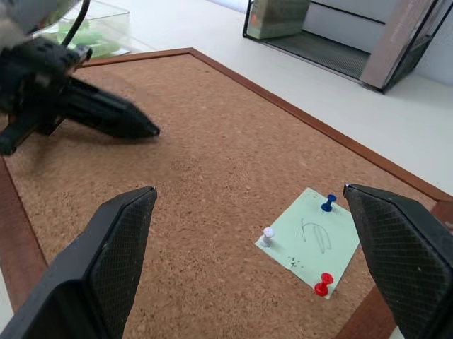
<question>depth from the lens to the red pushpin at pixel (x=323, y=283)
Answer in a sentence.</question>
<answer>The distance from the camera to the red pushpin at pixel (x=323, y=283) is 14.6 cm.</answer>
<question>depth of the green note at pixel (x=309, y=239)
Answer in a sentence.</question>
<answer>The distance from the camera to the green note at pixel (x=309, y=239) is 17.4 cm.</answer>
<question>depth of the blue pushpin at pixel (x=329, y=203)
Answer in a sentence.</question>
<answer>The distance from the camera to the blue pushpin at pixel (x=329, y=203) is 19.5 cm.</answer>
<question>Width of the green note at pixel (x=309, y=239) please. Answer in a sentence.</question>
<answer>The breadth of the green note at pixel (x=309, y=239) is about 5.0 cm.</answer>
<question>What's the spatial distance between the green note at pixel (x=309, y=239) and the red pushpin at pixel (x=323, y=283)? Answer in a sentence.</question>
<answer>The green note at pixel (x=309, y=239) and the red pushpin at pixel (x=323, y=283) are 3.2 cm apart.</answer>
